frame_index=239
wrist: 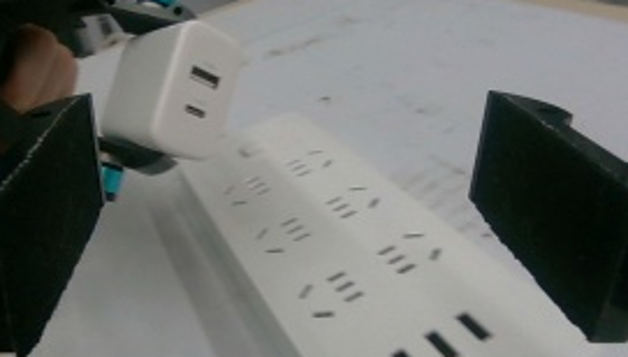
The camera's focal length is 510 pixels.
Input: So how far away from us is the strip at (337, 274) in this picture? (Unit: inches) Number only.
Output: 8.3
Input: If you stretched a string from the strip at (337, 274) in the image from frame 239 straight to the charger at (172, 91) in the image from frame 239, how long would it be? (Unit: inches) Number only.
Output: 4.0
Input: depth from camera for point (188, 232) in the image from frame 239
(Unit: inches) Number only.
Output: 11.3
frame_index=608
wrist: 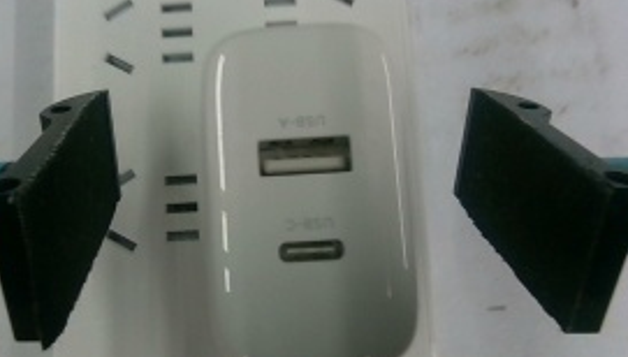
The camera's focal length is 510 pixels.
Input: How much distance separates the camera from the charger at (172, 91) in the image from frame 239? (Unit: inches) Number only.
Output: 6.4
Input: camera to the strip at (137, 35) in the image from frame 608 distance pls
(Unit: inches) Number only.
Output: 4.5
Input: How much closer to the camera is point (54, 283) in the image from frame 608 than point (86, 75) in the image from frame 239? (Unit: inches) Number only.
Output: 17.5
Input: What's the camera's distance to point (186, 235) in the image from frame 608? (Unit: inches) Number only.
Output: 4.4
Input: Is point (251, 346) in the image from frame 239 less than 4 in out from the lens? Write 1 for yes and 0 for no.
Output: 0
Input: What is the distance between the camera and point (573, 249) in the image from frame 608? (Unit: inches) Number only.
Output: 3.2
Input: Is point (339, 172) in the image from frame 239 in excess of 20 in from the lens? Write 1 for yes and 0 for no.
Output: 0
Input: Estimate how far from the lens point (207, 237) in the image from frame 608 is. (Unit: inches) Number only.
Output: 4.4
